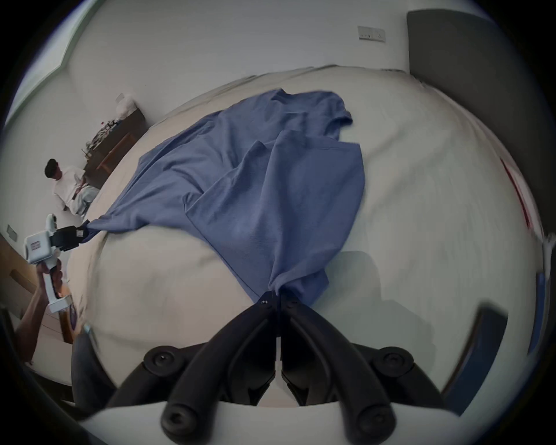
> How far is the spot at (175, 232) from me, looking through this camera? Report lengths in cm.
approximately 20.0 centimeters
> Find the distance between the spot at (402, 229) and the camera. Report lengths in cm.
approximately 13.2 centimeters
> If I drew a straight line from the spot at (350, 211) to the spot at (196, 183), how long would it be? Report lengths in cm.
approximately 21.7 centimeters
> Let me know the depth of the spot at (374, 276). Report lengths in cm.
approximately 12.0 centimeters
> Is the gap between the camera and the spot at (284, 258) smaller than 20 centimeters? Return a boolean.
true
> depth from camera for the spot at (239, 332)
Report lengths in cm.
approximately 6.1 centimeters
